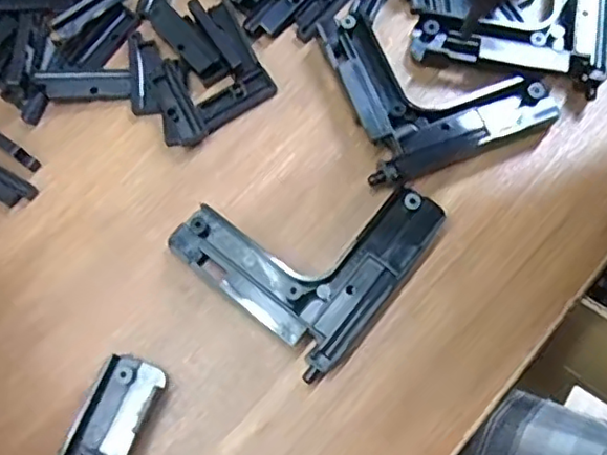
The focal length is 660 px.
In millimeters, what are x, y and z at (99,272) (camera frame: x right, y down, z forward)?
(-75, 16, 242)

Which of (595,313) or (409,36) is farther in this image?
(595,313)

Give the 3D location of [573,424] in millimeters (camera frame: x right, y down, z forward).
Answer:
(171, 124, 416)

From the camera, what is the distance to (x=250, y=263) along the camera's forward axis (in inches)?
9.45

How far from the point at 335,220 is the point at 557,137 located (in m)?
0.093

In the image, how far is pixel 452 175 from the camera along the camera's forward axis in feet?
0.820

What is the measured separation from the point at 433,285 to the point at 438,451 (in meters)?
0.057

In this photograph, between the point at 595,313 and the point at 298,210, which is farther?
the point at 595,313

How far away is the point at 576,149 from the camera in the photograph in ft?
0.835

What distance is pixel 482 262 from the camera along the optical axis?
0.241 meters

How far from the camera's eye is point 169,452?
0.224 m

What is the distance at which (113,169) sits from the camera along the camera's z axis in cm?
25.4

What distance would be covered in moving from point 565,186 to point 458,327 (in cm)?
7.0

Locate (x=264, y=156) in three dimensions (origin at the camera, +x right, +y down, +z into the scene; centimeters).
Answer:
(-1.5, -2.8, 25.6)

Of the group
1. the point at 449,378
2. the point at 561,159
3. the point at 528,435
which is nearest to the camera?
the point at 449,378

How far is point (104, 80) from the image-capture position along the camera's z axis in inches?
10.16

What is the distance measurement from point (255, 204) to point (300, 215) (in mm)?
18

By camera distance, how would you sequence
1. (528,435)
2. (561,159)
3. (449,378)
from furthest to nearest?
(528,435) → (561,159) → (449,378)

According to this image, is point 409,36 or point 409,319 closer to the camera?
point 409,319

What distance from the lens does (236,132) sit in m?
0.258

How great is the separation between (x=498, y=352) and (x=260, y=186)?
106 mm

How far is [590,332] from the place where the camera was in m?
0.537

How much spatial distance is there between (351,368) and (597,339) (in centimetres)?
38.1
